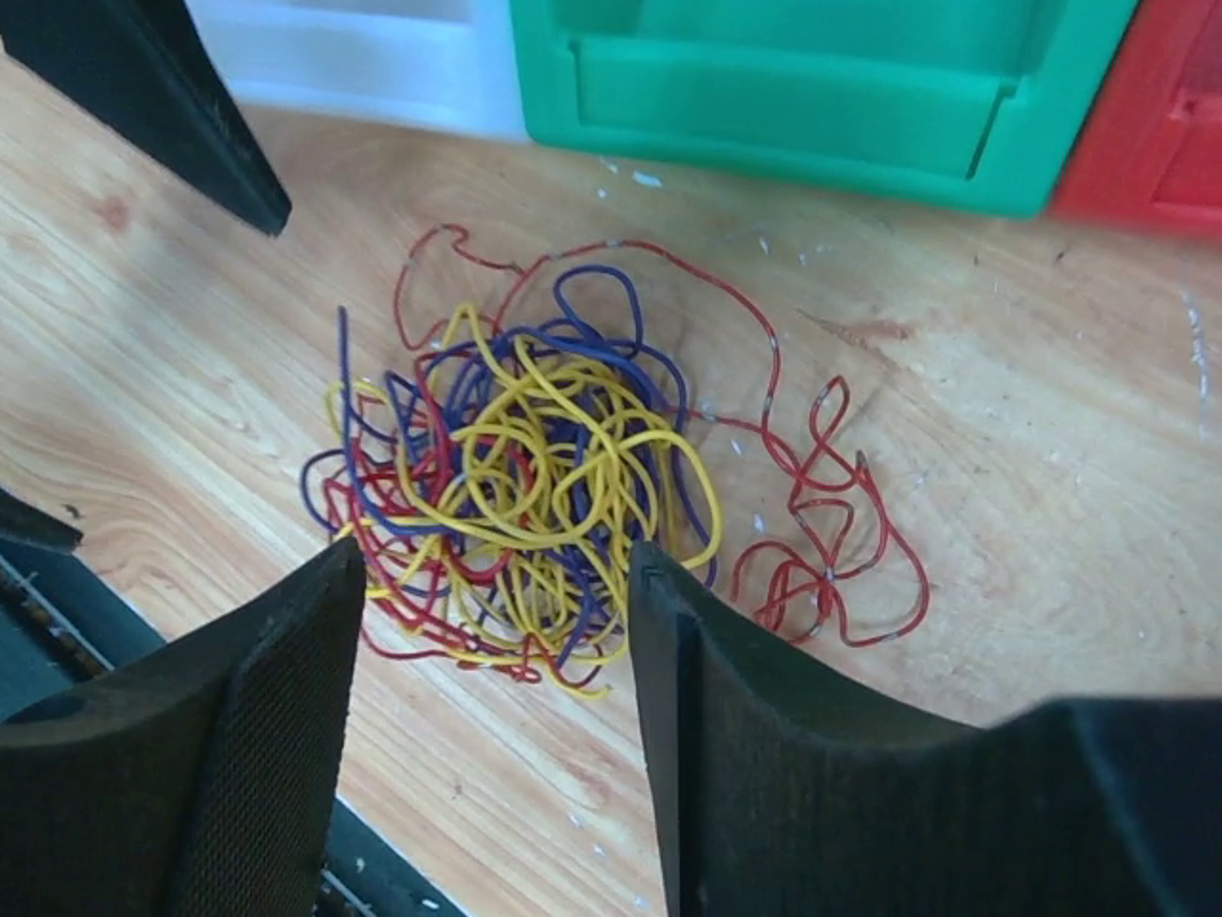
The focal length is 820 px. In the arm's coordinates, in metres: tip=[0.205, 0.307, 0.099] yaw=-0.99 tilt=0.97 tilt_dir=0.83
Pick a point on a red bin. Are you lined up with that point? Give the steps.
Red bin: pixel (1209, 153)
Going straight down, the gripper lands at: (584, 547)
Error right in the picture ≈ 0.124 m
Error up in the picture ≈ 0.076 m
Picture right, in the arm's axes = (cos(yaw), sin(yaw)) = (cos(-0.99), sin(-0.99)) = (0.549, -0.836)
Picture up, in the arm's axes = (-sin(yaw), cos(yaw)) = (0.836, 0.549)
Move = error right * picture right + error up * picture up = 0.124 * (0.549, -0.836) + 0.076 * (0.836, 0.549) = (0.132, -0.062) m
New position = tip + move = (0.205, 0.307) + (0.132, -0.062) = (0.337, 0.245) m
Length of the move = sqrt(0.132^2 + (-0.062)^2) = 0.146 m
Lined up (within 0.02 m)? 0.146 >= 0.02, so no
